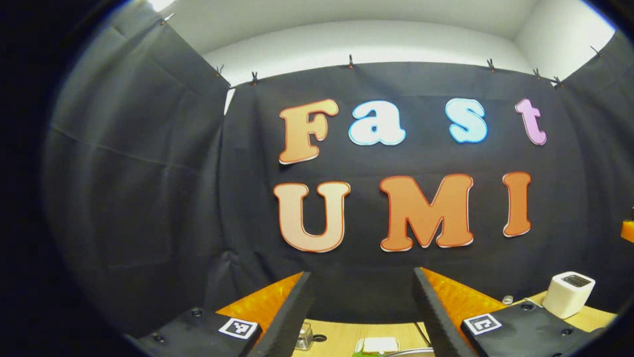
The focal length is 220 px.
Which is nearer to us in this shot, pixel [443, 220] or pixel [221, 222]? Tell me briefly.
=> Pixel [443, 220], by the look of it.
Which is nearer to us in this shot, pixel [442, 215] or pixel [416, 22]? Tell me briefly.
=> Pixel [442, 215], by the look of it.
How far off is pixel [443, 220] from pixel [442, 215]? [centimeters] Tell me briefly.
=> Straight line: 1.9 cm.
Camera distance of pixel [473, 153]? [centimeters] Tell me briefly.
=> It's about 59.6 cm away.
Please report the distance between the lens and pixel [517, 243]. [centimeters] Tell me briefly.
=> I'd estimate 49.1 cm.
